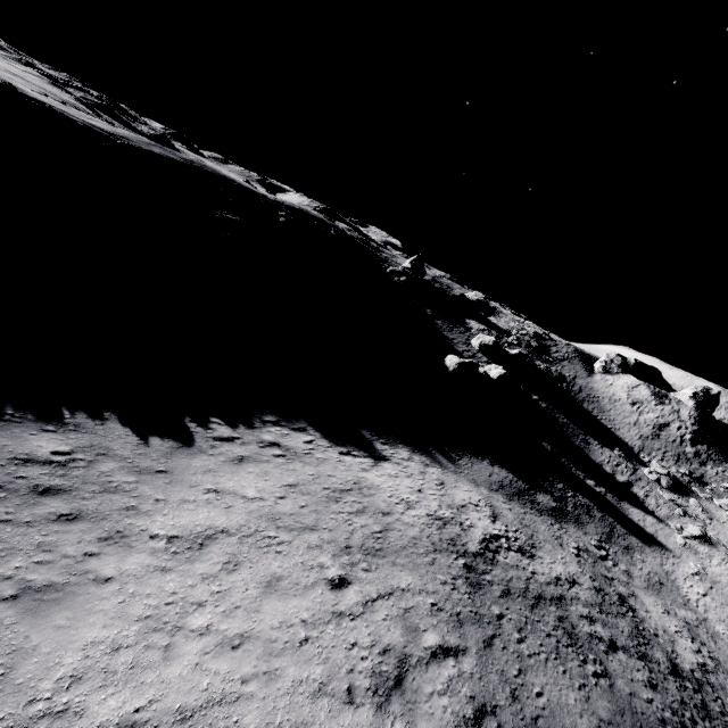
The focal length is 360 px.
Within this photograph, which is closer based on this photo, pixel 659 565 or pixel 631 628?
pixel 631 628

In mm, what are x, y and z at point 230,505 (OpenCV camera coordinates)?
(-4271, 4526, 11633)

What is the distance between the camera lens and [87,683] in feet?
21.6

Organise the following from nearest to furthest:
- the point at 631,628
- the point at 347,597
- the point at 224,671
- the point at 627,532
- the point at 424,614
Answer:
the point at 224,671, the point at 347,597, the point at 424,614, the point at 631,628, the point at 627,532

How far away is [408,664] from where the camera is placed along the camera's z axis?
31.1 ft

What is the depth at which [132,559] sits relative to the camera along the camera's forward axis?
887 centimetres

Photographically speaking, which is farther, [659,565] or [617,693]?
[659,565]

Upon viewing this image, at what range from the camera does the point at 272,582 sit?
983 cm

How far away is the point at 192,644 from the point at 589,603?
17.2 m

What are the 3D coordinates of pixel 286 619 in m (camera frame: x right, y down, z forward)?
(-1.95, 6.39, 9.10)

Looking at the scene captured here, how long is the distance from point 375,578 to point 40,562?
8.63 m

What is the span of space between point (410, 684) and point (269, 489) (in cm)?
697

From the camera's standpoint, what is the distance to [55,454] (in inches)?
405

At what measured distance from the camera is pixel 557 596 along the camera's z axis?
1566 centimetres

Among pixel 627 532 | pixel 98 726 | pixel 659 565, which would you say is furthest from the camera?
pixel 627 532

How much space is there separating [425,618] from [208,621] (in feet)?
20.8

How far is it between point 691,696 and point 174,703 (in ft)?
63.2

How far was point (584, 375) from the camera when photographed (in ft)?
141

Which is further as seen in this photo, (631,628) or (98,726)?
(631,628)

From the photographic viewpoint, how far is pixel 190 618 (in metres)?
8.23

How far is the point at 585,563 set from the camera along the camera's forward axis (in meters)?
20.2

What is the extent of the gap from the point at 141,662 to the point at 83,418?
310 inches

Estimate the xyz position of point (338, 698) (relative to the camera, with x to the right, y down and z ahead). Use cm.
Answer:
(-57, 741, 805)
